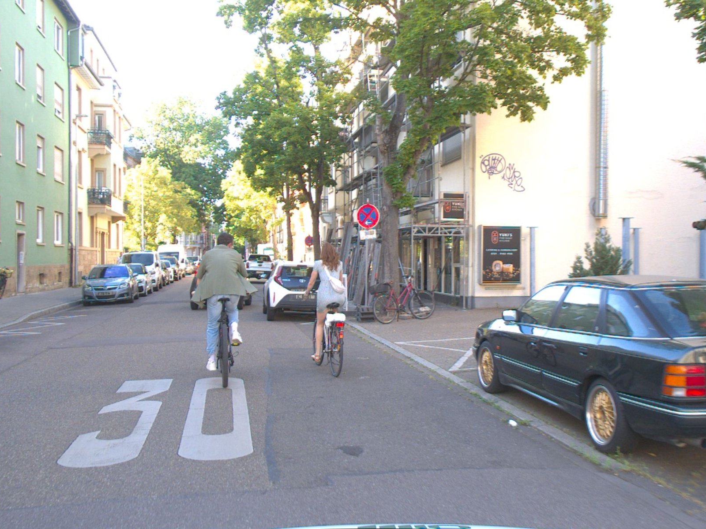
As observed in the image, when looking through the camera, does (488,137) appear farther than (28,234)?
No

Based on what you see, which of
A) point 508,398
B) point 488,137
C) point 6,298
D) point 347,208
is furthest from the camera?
point 347,208

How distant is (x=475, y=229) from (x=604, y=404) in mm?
14598

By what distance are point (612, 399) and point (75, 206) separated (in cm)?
3726

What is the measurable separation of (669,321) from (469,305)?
1492 cm

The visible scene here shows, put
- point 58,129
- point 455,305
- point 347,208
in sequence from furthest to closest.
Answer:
point 347,208 → point 58,129 → point 455,305

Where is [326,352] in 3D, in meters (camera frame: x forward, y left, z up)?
(10.24, 0.38, -1.20)

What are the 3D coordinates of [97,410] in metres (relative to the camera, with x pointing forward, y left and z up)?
(7.34, 2.59, -1.41)

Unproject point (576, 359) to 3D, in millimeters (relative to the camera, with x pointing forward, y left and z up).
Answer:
(6487, -2057, -832)

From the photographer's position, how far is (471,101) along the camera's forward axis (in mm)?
16166

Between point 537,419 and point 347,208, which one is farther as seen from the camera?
point 347,208

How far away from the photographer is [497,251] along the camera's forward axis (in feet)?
65.8

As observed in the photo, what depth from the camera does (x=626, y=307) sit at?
6023 mm

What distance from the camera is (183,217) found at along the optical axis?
245 ft

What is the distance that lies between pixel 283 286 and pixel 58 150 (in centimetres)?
2201

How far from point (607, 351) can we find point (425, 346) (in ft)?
23.8

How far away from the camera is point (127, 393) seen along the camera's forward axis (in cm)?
829

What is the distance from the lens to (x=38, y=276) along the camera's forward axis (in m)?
31.3

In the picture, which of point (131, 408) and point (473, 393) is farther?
point (473, 393)

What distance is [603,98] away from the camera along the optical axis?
20.4 m

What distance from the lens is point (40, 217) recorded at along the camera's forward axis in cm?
3082

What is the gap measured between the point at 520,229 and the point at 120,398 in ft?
47.1

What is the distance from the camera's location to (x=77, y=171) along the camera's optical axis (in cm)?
3884
